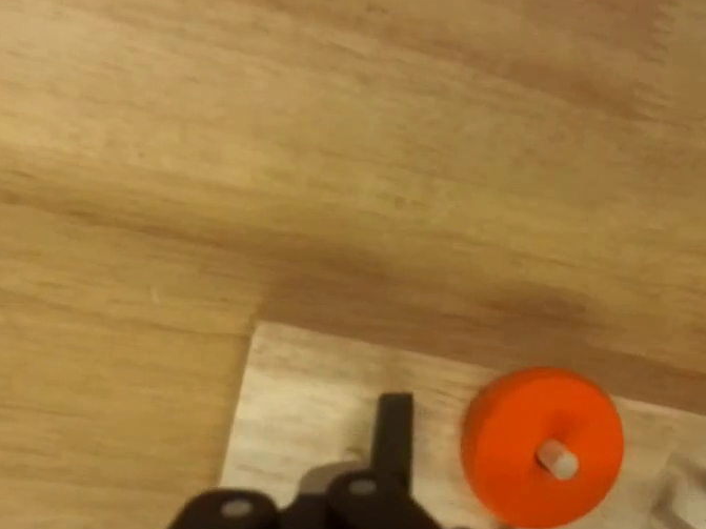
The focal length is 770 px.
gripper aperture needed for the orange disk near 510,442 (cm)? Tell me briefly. About 3.6 cm across.
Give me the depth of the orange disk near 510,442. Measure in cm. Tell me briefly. Depth: 16.2 cm.
